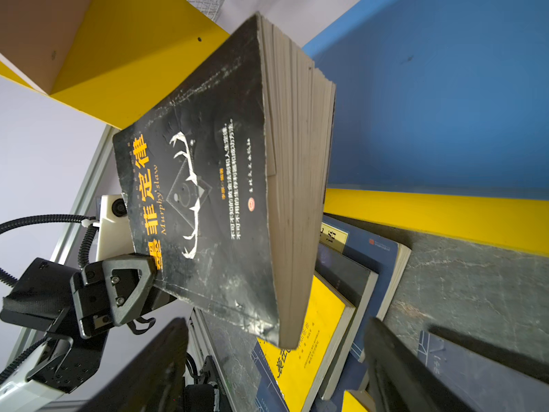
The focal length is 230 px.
the black book near (206,200) observed depth	0.145 metres.
point (333,233) distance to camera	0.339 metres.
range to point (335,318)	0.263 metres.
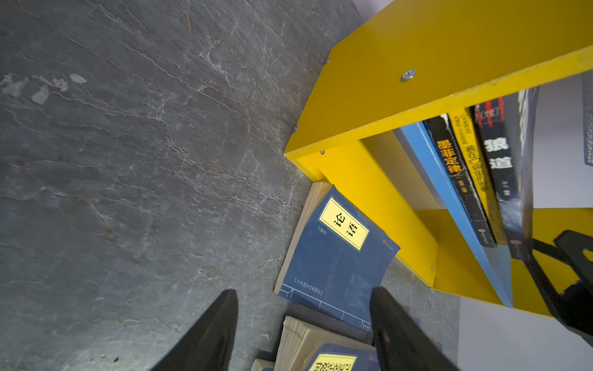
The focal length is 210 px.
point (159,354) observed depth	0.155 metres.
the navy book near (337,257) distance to camera	0.272 metres.
range to point (379,273)	0.326 metres.
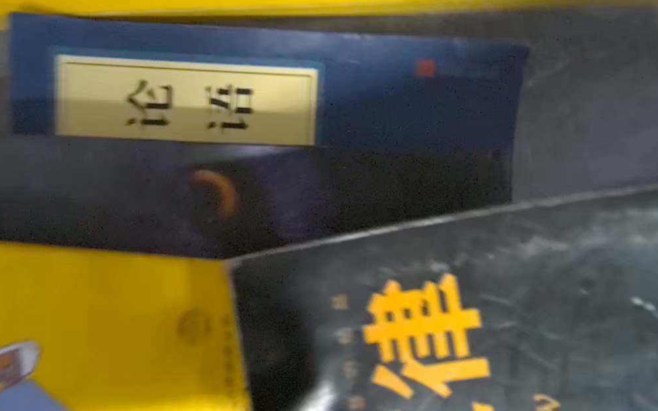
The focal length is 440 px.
the pale label near (266,93) observed depth	0.154 metres.
point (351,13) distance to camera	0.179 metres.
range to the black book near (572,386)	0.151 metres.
